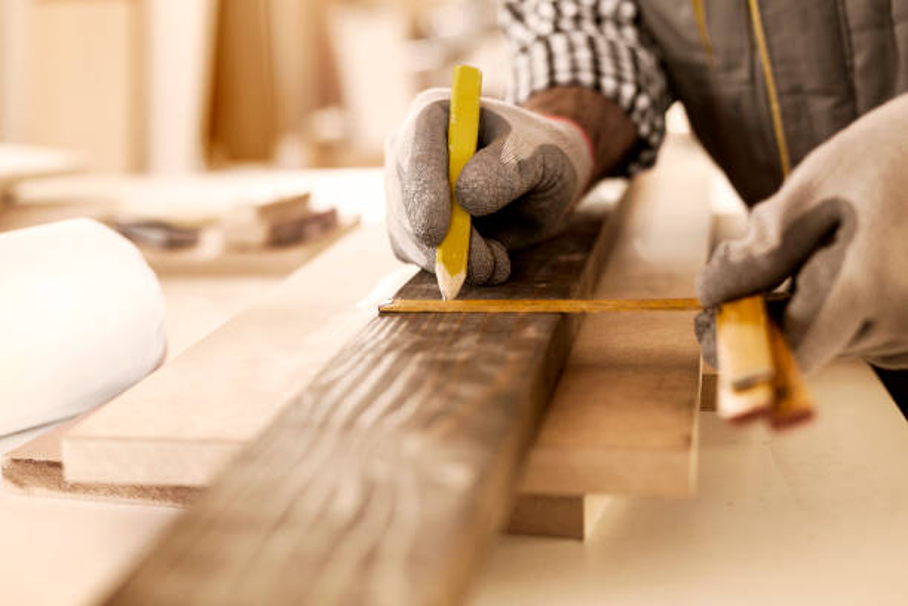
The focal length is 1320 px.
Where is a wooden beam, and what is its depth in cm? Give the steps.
Position in the image: (386, 455)
Edges: (110, 602), (609, 241)
Apparent size = √((609 − 110)² + (602 − 241)²) = 616 px
Real size ≈ 26.9 cm
Distance from the camera = focal length × real size ÷ apparent size = 1320 × 26.9 ÷ 616 = 57.6 cm
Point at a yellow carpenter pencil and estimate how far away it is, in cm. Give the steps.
Position in the image: (456, 164)
Edges: (450, 297), (468, 69)
Apparent size = √((468 − 450)² + (297 − 69)²) = 229 px
Real size ≈ 13.5 cm
Distance from the camera = focal length × real size ÷ apparent size = 1320 × 13.5 ÷ 229 = 77.8 cm
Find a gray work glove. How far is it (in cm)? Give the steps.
Position in the image: (485, 186)
Edges: (387, 199), (591, 162)
Apparent size = √((591 − 387)² + (199 − 162)²) = 207 px
Real size ≈ 12.5 cm
Distance from the camera = focal length × real size ÷ apparent size = 1320 × 12.5 ÷ 207 = 79.7 cm
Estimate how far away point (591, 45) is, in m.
1.077
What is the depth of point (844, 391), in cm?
79.4
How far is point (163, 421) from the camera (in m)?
0.666
